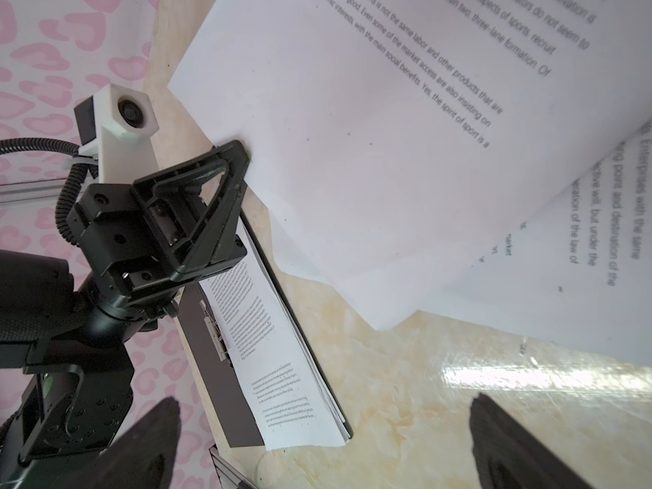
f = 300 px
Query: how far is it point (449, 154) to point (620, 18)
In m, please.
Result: around 0.07 m
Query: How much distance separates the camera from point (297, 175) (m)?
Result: around 0.17 m
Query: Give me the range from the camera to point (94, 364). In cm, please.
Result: around 23 cm
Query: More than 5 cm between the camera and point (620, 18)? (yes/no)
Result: yes
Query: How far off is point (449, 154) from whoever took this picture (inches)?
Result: around 6 in
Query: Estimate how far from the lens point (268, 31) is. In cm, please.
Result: around 17 cm
